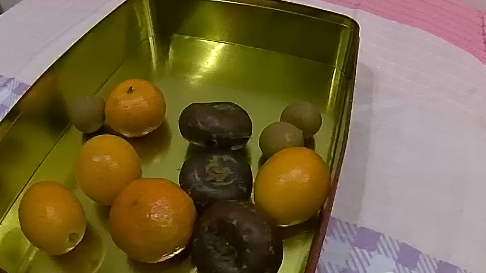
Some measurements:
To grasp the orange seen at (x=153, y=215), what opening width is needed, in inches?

about 1.5 in

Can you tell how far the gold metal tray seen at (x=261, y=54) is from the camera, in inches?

about 10.4 in

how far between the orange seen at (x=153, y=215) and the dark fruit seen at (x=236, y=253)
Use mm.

about 40 mm

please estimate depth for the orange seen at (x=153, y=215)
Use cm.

about 15.2 cm

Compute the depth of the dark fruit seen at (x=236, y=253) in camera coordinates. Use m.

about 0.149 m

